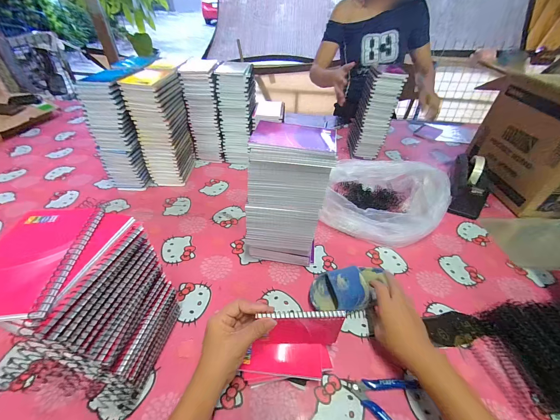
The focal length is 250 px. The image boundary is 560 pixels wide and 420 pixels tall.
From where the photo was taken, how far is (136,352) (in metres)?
0.334

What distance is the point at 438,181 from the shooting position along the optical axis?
25.75 inches

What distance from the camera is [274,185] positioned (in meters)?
0.424

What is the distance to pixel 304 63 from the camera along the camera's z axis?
1.670m

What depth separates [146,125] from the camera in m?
0.647

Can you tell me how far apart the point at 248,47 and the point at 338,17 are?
661mm

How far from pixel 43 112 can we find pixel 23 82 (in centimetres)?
62.1

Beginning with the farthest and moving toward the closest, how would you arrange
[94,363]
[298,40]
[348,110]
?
1. [298,40]
2. [348,110]
3. [94,363]

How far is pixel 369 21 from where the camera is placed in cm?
115.6

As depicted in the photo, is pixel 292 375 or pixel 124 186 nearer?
pixel 292 375

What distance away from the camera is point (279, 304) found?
48.4 centimetres

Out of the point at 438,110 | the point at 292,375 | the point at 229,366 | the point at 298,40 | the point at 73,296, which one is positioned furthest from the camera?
the point at 298,40

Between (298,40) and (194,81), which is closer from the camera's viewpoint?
(194,81)

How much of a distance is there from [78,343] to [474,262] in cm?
72.3

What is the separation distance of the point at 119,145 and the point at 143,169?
8.8 cm

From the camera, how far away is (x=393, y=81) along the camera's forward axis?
0.762 metres

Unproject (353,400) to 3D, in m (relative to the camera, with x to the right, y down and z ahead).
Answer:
(0.109, 0.283, 0.372)

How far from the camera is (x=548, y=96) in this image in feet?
2.082

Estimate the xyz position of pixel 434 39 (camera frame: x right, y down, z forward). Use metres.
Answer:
(0.972, -1.074, 1.577)

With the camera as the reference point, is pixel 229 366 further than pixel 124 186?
No

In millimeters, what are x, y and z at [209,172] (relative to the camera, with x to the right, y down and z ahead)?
(-229, -121, 817)

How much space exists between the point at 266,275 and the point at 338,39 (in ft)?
3.848

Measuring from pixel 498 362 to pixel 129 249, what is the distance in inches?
23.07
